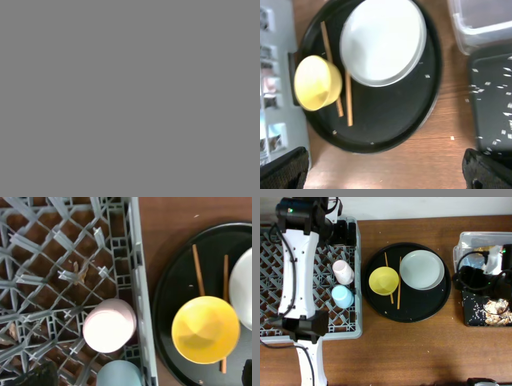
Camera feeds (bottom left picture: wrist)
Input: up/down in my cam frame to face the small blue cup seen at (119, 382)
Options: down | up
Output: down
Input: Can you confirm the small pink cup seen at (109, 325) lies to the right of the end effector?
Options: No | Yes
Output: No
Input: Please report the left/right offset of the small blue cup seen at (119, 382) from the gripper.
Options: 1.7 in left | 1.7 in right
Output: 1.7 in left
Input: Along the approach direction, how far is the small blue cup seen at (119, 382) past the fingertips?
Options: 4.5 in | 2.9 in
Output: 4.5 in
Input: How much more forward travel do the fingers need to be level with the small pink cup seen at (109, 325)?
Options: 5.2 in | 2.7 in | 10.1 in
Output: 5.2 in
